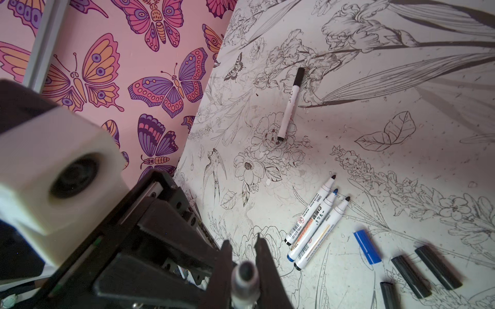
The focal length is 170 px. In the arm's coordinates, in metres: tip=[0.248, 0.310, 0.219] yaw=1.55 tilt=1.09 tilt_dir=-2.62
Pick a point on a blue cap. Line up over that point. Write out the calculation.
Blue cap: at (373, 259)
Going straight down, the gripper lands at: (350, 235)
Gap right in the picture ≈ 0.022 m
Gap up in the picture ≈ -0.024 m
Picture right, in the arm's axes = (cos(yaw), sin(yaw)) = (cos(1.55), sin(1.55)) = (0.021, 1.000)
Picture up, in the arm's axes = (-sin(yaw), cos(yaw)) = (-1.000, 0.021)
Move = gap right × picture right + gap up × picture up = 0.022 × (0.021, 1.000) + (-0.024) × (-1.000, 0.021) = (0.024, 0.021) m
Target = tip + move = (0.248, 0.310) + (0.024, 0.021) = (0.272, 0.331) m
Distance to move = √(0.024² + 0.021²) = 0.032 m
Lined up before the move (within 0.02 m)? 0.032 ≥ 0.02, so no
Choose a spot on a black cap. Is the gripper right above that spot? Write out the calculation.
Black cap: at (442, 273)
Going straight down, the gripper lands at: (350, 235)
Gap right in the picture ≈ 0.075 m
Gap up in the picture ≈ -0.029 m
Picture right, in the arm's axes = (cos(yaw), sin(yaw)) = (cos(1.55), sin(1.55)) = (0.021, 1.000)
Picture up, in the arm's axes = (-sin(yaw), cos(yaw)) = (-1.000, 0.021)
Move = gap right × picture right + gap up × picture up = 0.075 × (0.021, 1.000) + (-0.029) × (-1.000, 0.021) = (0.031, 0.074) m
Target = tip + move = (0.248, 0.310) + (0.031, 0.074) = (0.279, 0.384) m
Distance to move = √(0.031² + 0.074²) = 0.080 m
Lined up (within 0.02 m)? 0.080 ≥ 0.02, so no
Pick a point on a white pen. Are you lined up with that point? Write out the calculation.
White pen: at (282, 131)
Going straight down, the gripper lands at: (350, 235)
Gap right in the picture ≈ -0.073 m
Gap up in the picture ≈ 0.166 m
Picture right, in the arm's axes = (cos(yaw), sin(yaw)) = (cos(1.55), sin(1.55)) = (0.021, 1.000)
Picture up, in the arm's axes = (-sin(yaw), cos(yaw)) = (-1.000, 0.021)
Move = gap right × picture right + gap up × picture up = -0.073 × (0.021, 1.000) + 0.166 × (-1.000, 0.021) = (-0.168, -0.070) m
Target = tip + move = (0.248, 0.310) + (-0.168, -0.070) = (0.080, 0.240) m
Distance to move = √((-0.168)² + (-0.070)²) = 0.182 m
Lined up (within 0.02 m)? 0.182 ≥ 0.02, so no
